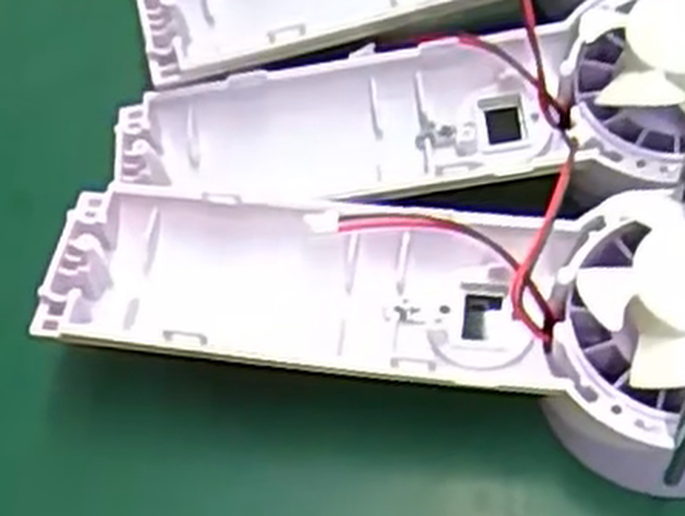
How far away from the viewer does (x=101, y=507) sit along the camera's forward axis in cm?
28.0

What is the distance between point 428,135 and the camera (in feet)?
0.972

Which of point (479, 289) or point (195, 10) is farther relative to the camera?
point (195, 10)

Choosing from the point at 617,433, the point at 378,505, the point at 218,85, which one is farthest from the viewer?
the point at 218,85

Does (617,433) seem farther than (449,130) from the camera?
No

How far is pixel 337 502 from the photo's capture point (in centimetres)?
27.3

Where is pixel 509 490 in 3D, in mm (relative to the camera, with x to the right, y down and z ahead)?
(38, 53, 262)

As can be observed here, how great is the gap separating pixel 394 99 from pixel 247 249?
0.057 metres

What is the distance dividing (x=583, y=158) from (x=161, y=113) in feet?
0.367

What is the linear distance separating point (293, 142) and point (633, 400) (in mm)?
117

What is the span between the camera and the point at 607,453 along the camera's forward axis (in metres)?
0.248

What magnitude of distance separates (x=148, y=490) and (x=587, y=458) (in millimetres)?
105

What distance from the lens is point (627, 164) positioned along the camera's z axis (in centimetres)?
27.2

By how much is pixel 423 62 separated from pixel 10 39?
0.123m

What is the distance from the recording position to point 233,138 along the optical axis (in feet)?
1.014

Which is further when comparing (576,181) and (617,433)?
(576,181)

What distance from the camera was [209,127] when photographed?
1.014 feet

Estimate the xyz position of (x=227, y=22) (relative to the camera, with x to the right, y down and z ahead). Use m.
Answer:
(-0.032, -0.066, 0.326)

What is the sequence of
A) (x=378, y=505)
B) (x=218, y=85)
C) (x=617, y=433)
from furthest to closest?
1. (x=218, y=85)
2. (x=378, y=505)
3. (x=617, y=433)

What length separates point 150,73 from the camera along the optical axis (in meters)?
0.308

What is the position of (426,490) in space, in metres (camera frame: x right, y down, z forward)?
(0.020, 0.054, 0.268)

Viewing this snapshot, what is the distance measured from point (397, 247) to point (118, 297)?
0.068m

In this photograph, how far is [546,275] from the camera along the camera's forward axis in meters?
0.269
